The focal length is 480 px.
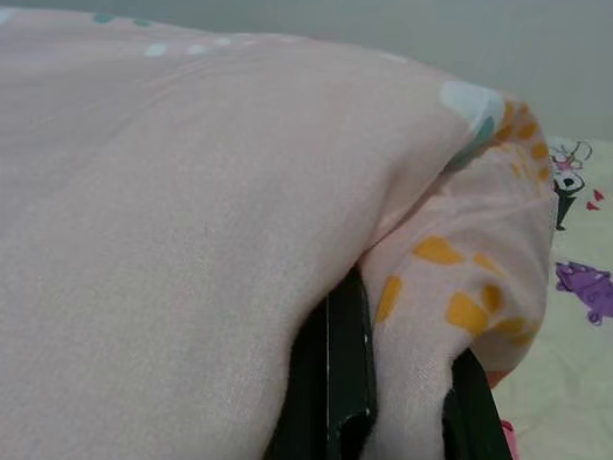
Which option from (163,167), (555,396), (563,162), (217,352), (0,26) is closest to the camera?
(217,352)

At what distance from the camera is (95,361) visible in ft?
0.22

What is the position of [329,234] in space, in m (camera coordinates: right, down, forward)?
(0.004, 0.001, 0.079)

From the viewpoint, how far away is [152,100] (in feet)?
0.38

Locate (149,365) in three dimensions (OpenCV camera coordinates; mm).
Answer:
(-21, 18, 65)

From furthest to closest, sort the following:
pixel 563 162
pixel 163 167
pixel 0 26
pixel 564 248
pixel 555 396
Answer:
pixel 563 162 → pixel 564 248 → pixel 555 396 → pixel 0 26 → pixel 163 167

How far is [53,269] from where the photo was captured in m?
0.07

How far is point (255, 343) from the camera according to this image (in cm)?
6.7

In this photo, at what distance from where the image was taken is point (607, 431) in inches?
17.99

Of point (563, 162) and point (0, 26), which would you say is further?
point (563, 162)

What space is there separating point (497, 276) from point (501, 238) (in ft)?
0.05

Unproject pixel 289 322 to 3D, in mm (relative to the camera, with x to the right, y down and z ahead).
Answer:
(-2, 13, 70)

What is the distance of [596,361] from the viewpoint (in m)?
0.53

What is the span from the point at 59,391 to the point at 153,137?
0.05 metres

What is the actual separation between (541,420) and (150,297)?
503 mm

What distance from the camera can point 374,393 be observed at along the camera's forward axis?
0.07m

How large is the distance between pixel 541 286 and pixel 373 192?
44mm

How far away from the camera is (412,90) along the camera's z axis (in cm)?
11.1

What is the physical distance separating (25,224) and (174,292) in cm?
3.3

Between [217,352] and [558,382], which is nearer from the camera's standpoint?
[217,352]

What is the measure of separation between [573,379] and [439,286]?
529 millimetres

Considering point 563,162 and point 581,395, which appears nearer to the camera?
point 581,395

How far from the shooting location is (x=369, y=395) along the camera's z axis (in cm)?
6.5
